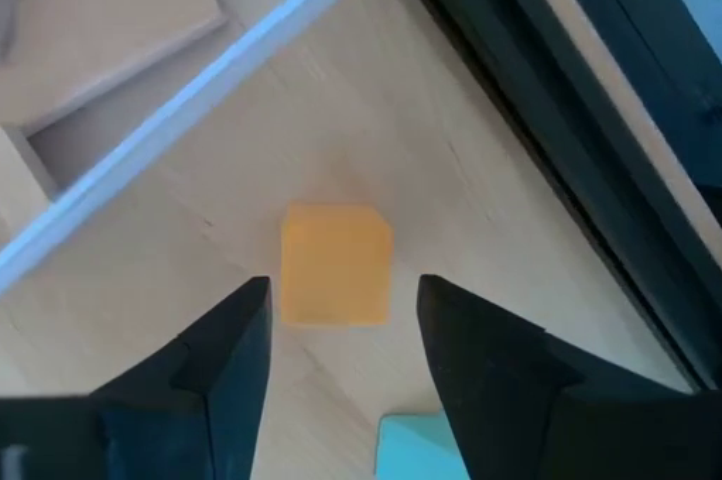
Question: Is the teal block near x=418, y=453 over to the left of my hand?
A. No B. Yes
Answer: A

Question: Up or down: where is the teal block near x=418, y=453 in the image relative to the small orange wooden block near x=336, y=235?
A. up B. down
Answer: B

Question: Would the gripper fingertips overshoot the small orange wooden block near x=336, y=235 given a forward move of 60 millimeters?
A. Yes B. No
Answer: A

